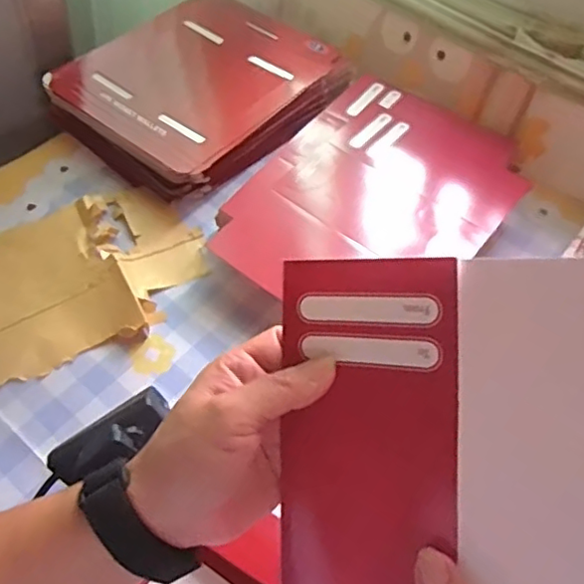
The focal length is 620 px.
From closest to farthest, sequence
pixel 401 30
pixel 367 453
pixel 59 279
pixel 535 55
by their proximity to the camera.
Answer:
pixel 367 453 < pixel 59 279 < pixel 535 55 < pixel 401 30

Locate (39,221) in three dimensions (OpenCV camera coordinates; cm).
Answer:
(-22.9, -6.4, 53.7)

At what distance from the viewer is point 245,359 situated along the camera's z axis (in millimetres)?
318

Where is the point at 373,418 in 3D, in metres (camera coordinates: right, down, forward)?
(0.038, 0.060, 0.300)

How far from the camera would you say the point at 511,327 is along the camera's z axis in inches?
10.58

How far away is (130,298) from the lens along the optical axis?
1.583 ft

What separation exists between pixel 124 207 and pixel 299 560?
360 millimetres

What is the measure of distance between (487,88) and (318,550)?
0.506m

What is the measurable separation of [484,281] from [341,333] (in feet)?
0.228

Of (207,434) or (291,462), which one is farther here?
(291,462)

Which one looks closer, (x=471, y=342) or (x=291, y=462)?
(x=471, y=342)

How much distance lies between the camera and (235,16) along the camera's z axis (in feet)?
2.288

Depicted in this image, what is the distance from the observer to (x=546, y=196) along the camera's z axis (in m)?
0.639

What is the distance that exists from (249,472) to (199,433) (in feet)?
0.106

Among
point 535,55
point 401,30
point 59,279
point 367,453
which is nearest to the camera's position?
point 367,453

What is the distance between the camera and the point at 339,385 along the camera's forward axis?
0.305 meters

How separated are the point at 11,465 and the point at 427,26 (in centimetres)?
55.9

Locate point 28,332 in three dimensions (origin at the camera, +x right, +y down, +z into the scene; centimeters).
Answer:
(-20.9, 3.2, 46.9)

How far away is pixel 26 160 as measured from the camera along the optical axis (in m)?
0.579

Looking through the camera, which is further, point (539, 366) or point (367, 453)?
point (367, 453)

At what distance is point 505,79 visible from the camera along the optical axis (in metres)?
0.629

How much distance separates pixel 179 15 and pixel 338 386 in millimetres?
571

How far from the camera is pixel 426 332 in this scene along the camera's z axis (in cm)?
28.5
